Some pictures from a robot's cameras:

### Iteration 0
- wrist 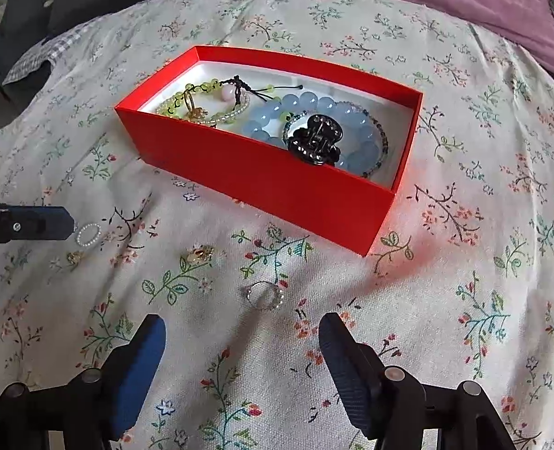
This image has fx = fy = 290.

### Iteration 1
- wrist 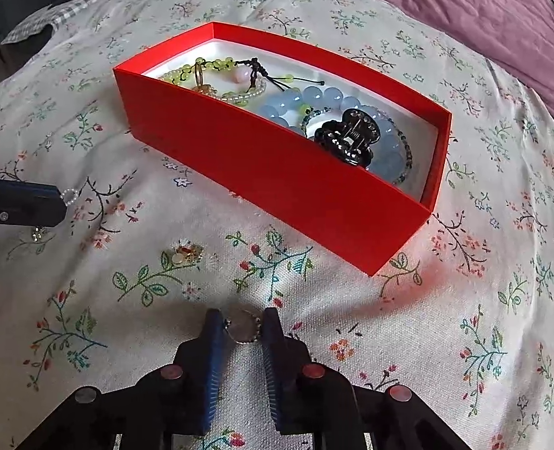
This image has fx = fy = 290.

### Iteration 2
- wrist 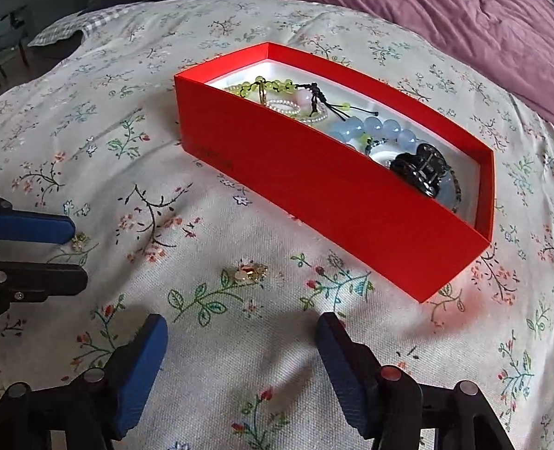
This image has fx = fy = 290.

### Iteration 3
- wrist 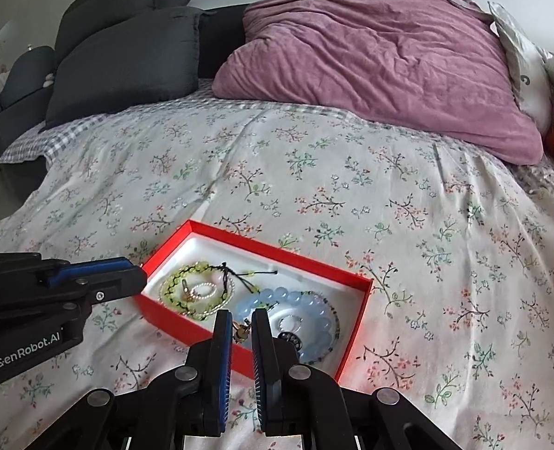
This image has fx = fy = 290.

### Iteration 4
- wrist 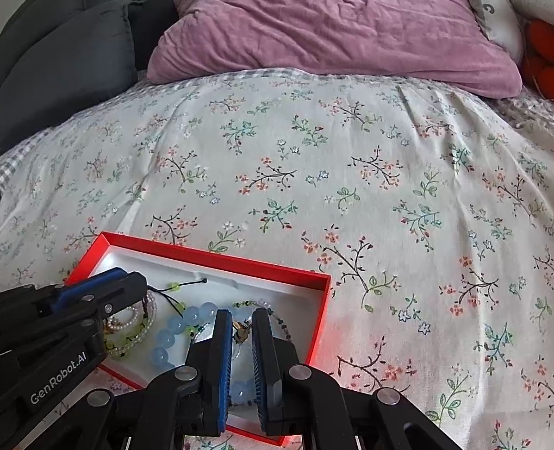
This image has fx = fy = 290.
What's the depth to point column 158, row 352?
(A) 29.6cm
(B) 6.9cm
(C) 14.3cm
(C)
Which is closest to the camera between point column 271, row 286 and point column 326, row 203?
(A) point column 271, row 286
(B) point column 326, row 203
(A)
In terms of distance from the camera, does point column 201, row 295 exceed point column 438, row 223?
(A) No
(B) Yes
(A)
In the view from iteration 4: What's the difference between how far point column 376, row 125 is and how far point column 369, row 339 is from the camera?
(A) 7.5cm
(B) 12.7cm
(B)
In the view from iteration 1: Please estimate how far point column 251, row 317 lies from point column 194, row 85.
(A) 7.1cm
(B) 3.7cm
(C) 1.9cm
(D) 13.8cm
(D)
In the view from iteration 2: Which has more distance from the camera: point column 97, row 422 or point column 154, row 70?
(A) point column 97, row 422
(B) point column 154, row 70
(B)
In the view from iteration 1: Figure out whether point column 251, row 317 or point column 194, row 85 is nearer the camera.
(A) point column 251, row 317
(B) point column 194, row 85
(A)
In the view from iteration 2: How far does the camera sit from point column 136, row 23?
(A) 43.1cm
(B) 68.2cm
(A)
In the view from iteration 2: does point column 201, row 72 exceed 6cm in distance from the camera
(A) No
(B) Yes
(B)
